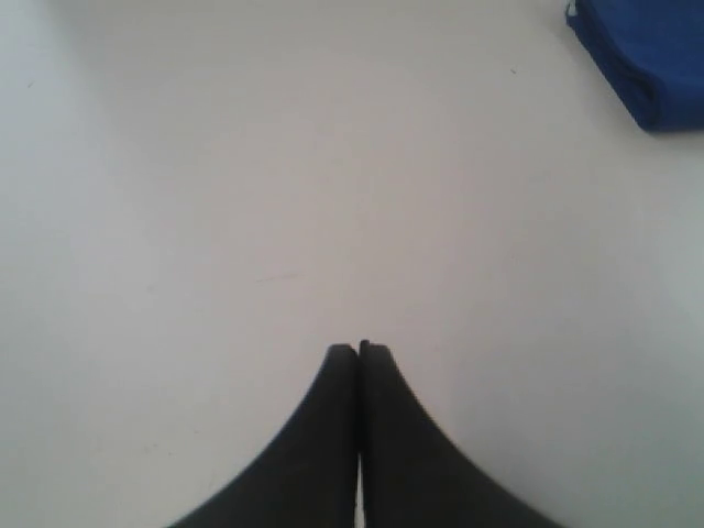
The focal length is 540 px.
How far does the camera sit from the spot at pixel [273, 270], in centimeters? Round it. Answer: It's about 28 centimeters away.
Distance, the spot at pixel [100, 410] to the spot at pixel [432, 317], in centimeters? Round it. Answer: My estimate is 15 centimeters.
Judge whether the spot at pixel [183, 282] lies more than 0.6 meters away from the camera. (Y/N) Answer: N
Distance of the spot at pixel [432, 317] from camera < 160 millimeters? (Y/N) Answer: N
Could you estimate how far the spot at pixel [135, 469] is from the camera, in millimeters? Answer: 218 millimeters.
